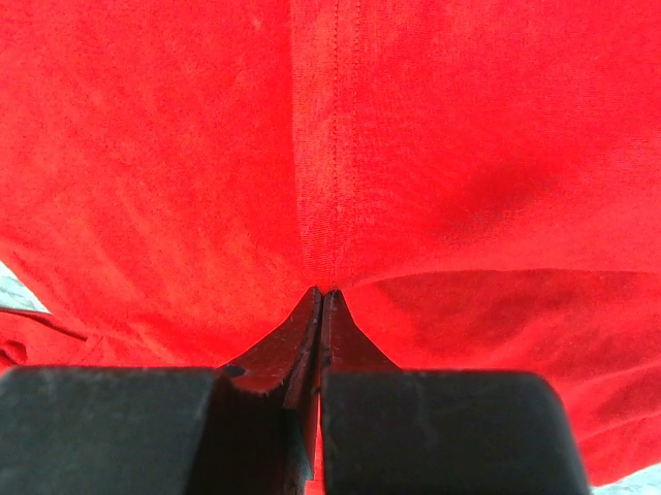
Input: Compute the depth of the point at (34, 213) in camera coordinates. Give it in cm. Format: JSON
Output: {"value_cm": 17.3}
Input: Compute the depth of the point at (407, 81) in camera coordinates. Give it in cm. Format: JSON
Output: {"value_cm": 14.2}
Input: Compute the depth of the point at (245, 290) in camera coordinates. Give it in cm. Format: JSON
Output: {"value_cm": 18.9}
